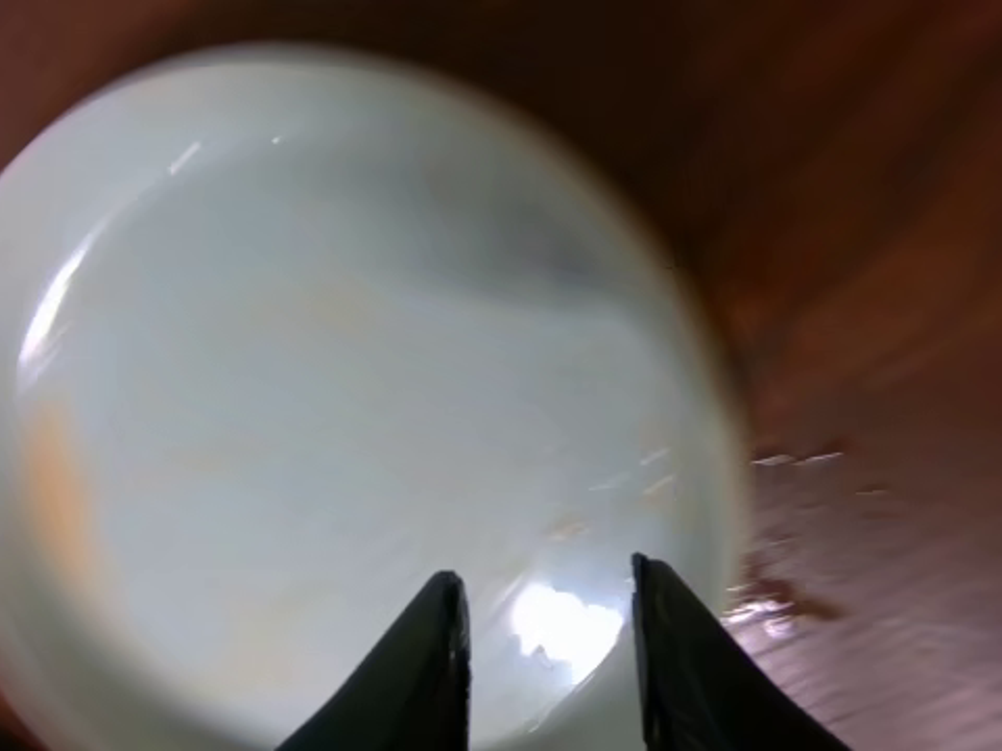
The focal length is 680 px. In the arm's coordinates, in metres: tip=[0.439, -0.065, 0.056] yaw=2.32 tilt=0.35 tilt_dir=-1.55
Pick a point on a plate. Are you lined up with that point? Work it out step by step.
Plate: pixel (314, 357)
Where the gripper would land: (603, 478)
Offset right in the picture ≈ -0.068 m
Offset up in the picture ≈ 0.025 m
Picture right, in the arm's axes = (cos(yaw), sin(yaw)) = (cos(2.32), sin(2.32)) = (-0.681, 0.732)
Picture up, in the arm's axes = (-sin(yaw), cos(yaw)) = (-0.732, -0.681)
Move = offset right × picture right + offset up × picture up = -0.068 × (-0.681, 0.732) + 0.025 × (-0.732, -0.681) = (0.028, -0.067) m
New position = tip + move = (0.439, -0.065) + (0.028, -0.067) = (0.467, -0.132) m
Length of the move = √(0.028² + (-0.067)²) = 0.073 m
Lined up (within 0.02 m)? 0.073 ≥ 0.02, so no
